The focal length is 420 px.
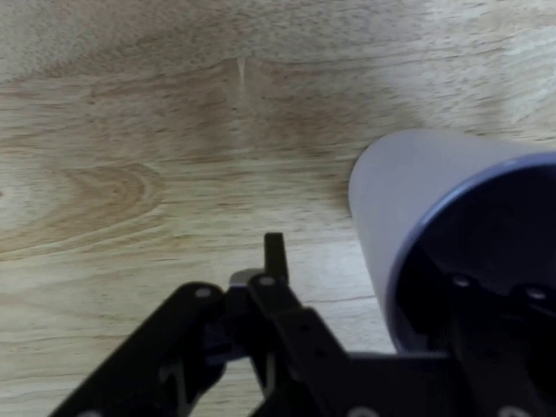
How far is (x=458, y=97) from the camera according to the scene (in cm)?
23.8

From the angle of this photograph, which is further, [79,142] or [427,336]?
[79,142]

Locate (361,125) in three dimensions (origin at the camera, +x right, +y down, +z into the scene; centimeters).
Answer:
(4.6, -4.6, 24.0)

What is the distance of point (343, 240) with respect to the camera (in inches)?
10.12

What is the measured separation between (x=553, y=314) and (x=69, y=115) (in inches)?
9.32

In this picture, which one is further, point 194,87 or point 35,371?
point 35,371

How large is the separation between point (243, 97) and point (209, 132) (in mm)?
28

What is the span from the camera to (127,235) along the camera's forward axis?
0.252 metres

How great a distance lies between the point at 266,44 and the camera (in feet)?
0.745

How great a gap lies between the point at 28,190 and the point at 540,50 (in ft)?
0.968

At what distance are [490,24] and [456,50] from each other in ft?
0.068

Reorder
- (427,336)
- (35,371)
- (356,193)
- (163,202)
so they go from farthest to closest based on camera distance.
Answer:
(35,371), (163,202), (356,193), (427,336)

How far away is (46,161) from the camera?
0.784 feet

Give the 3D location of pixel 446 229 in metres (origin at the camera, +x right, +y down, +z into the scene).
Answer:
(0.095, 0.012, 0.243)

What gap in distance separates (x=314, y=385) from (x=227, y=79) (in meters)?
0.188

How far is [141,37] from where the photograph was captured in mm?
224

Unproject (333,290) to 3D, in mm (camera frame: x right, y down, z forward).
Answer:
(34, 51, 265)

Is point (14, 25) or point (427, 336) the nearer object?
point (427, 336)

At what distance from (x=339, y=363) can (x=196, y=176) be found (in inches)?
6.94

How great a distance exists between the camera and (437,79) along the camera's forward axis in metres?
0.235

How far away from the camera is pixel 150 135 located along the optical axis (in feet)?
0.778

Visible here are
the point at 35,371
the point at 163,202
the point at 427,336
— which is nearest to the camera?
the point at 427,336

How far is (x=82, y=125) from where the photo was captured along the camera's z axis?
0.235 m
